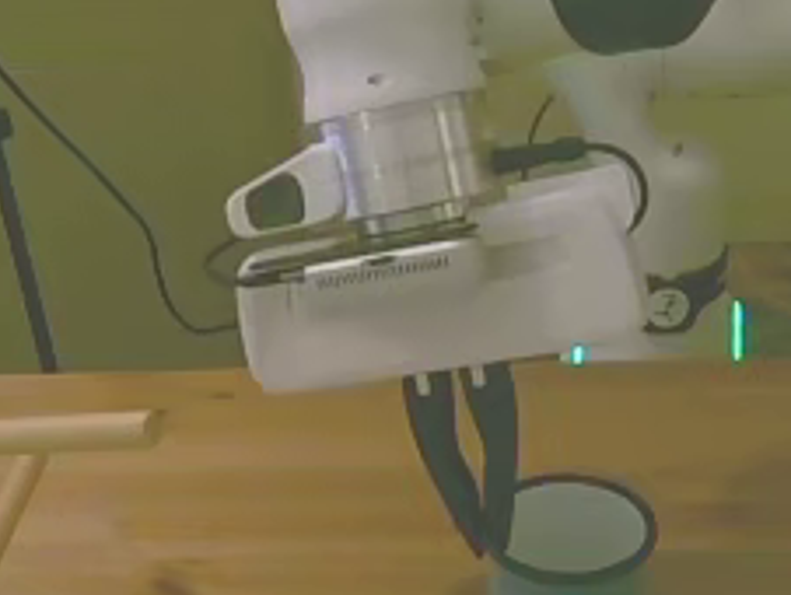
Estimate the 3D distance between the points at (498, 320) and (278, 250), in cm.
11.0
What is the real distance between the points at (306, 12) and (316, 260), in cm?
11.4
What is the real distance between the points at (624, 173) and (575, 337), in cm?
7.8
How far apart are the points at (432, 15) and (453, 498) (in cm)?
23.0
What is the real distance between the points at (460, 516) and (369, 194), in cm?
16.9
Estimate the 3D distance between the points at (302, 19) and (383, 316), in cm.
14.0
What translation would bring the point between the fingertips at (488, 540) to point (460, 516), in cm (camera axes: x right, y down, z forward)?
-1.4, -1.3, -1.2
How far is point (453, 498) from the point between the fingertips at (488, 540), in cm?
3.2
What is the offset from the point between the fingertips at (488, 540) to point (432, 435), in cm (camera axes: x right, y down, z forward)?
-2.8, -5.3, -2.2
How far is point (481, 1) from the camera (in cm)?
64.4
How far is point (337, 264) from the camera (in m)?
0.656
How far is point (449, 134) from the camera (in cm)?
61.1
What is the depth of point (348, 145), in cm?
61.2
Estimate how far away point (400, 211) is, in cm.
61.5
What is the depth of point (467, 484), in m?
0.686
